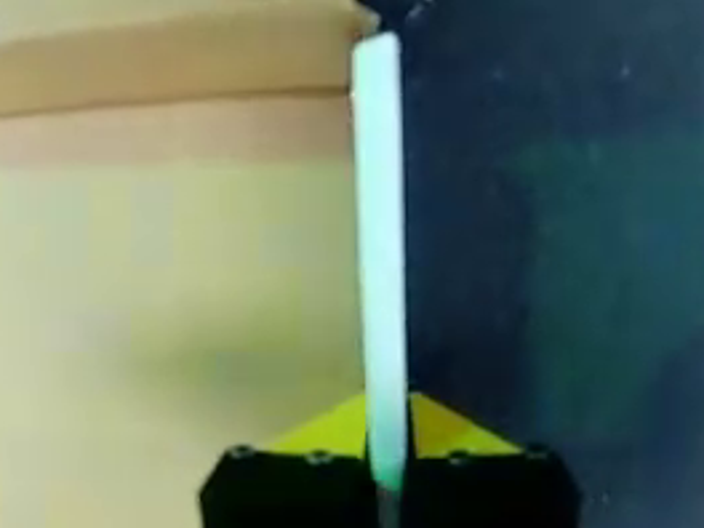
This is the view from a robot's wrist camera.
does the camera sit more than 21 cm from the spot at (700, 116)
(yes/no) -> No.
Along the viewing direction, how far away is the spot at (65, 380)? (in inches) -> ~4.5 in.
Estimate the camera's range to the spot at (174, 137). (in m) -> ~0.103 m.
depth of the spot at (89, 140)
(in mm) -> ~104 mm.
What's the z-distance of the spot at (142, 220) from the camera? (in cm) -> ~10.7 cm.
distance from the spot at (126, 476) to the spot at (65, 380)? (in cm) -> ~2.7 cm.
